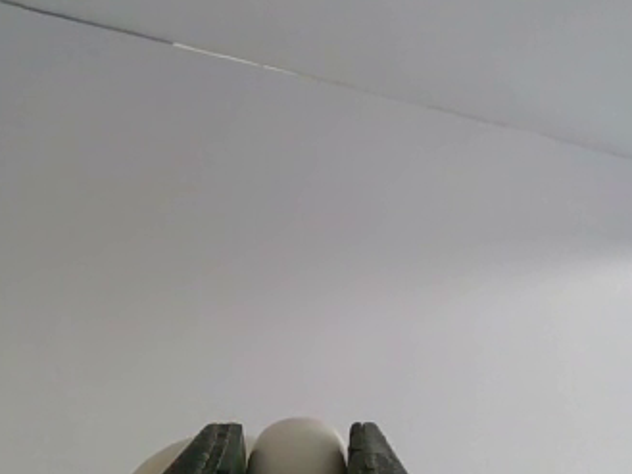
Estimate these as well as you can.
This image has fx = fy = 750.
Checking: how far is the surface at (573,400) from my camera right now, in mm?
921mm or so.
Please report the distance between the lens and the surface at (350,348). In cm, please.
That's 83.2cm.
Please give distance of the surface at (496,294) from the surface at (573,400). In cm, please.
I get 17.3cm.
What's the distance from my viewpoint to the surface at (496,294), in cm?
It's about 90.2cm away.
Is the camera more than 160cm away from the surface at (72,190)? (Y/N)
N
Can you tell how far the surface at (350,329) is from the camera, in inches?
I'd say 32.9in.
